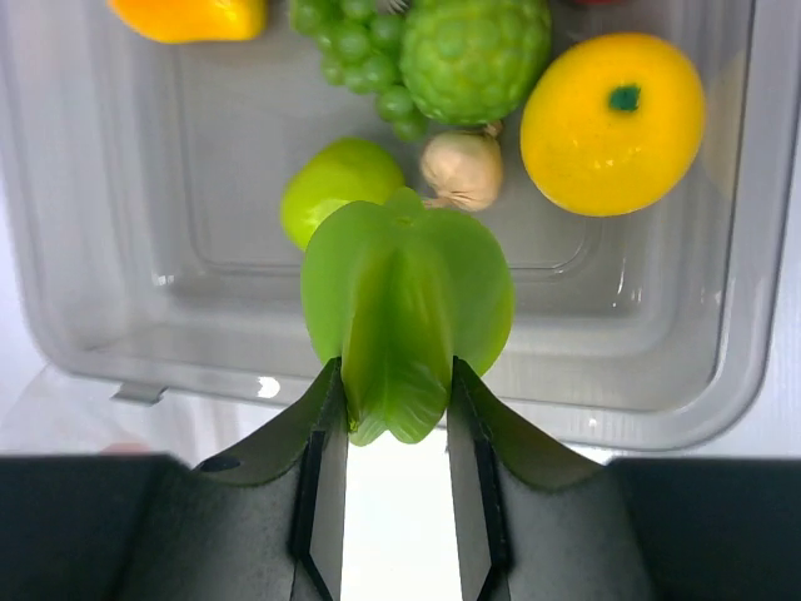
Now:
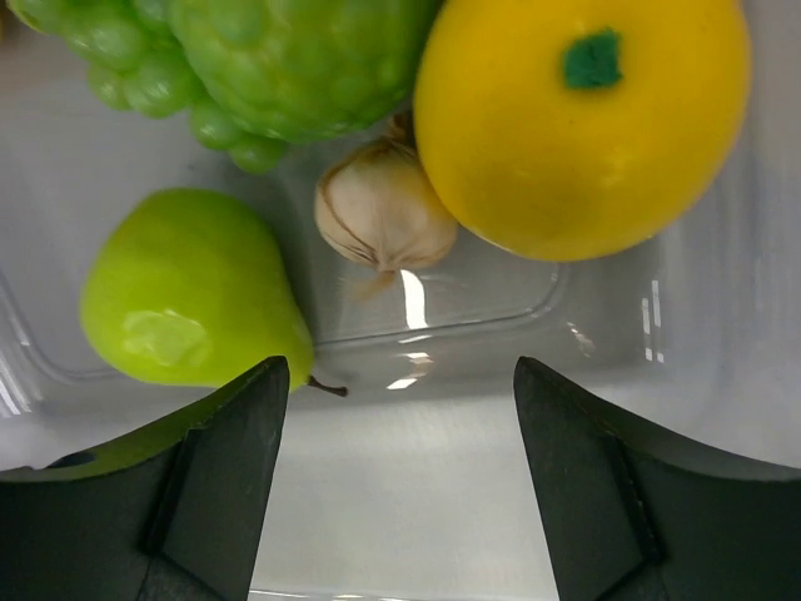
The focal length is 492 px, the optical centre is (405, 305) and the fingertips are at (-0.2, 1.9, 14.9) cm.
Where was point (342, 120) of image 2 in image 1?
[480, 111]
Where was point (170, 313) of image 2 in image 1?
[346, 202]
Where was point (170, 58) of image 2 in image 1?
[381, 60]
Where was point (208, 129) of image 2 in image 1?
[392, 105]
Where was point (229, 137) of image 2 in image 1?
[402, 112]
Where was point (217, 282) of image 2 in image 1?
[380, 192]
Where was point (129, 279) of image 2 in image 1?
[330, 179]
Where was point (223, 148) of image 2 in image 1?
[390, 121]
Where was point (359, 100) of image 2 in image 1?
[494, 103]
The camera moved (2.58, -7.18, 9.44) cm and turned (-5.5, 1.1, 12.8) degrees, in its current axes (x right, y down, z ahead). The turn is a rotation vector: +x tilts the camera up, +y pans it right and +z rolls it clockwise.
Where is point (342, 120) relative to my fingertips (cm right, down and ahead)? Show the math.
Match in image 1: (480, 111)
Lens distortion: small
With the camera's turn undone = (480, 111) rotated by (5.5, -1.1, -12.8) degrees = (421, 43)
Shift in x = 421 - 342 = 79 px
Pixels from centre = 421 - 405 = 16 px
Depth = (focal length * move right - pixels from centre * move ahead) / shift = (492 * 2.58 - 16 * 9.44) / 79 = (1269.36 - 151.04) / 79 = 1118.32 / 79 = 14.2 cm
Right of the camera = (x - centre x) * depth / focal length = (342 - 405) * 14.2 / 492 = -1.8 cm
Down from the camera = (y - centre y) * depth / focal length = (120 - 305) * 14.2 / 492 = -5.3 cm
Offset = (right, down, depth) - fingertips = (-1.8, -5.3, 14.2) - (-0.2, 1.9, 14.9) = (-1.6, -7.2, -0.7) cm
Would the fingertips close on that exact spot? no
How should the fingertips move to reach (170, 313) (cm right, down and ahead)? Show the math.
Match in image 1: (346, 202)
Lens distortion: small
With the camera's turn undone = (346, 202) rotated by (5.5, -1.1, -12.8) degrees = (308, 169)
Shift in y = 169 - 313 = -144 px
Pixels from centre = 169 - 305 = -136 px
Depth = (focal length * move down - pixels from centre * move ahead) / shift = (492 * (-7.18) - (-136) * 9.44) / (-144) = (-3532.56 - (-1283.84)) / (-144) = -2248.72 / (-144) = 15.6 cm
Right of the camera = (x - centre x) * depth / focal length = (170 - 405) * 15.6 / 492 = -7.5 cm
Down from the camera = (y - centre y) * depth / focal length = (313 - 305) * 15.6 / 492 = 0.3 cm
Offset = (right, down, depth) - fingertips = (-7.5, 0.3, 15.6) - (-0.2, 1.9, 14.9) = (-7.3, -1.6, 0.7) cm
Would the fingertips close on that exact spot? no
